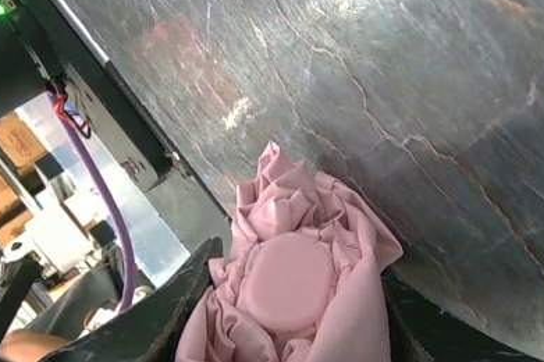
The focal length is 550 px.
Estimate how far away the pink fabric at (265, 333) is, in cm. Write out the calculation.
Actual size ≈ 3.4 cm
Opposite edges: (186, 326), (388, 344)
Size in pixels = √((388 − 186)² + (344 − 326)²) = 203 px
Depth = focal length × actual size / size in pixels = 550 × 3.4 / 203 = 9.2 cm
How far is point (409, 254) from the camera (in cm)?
13.2
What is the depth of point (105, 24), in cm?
20.4
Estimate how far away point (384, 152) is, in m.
0.11
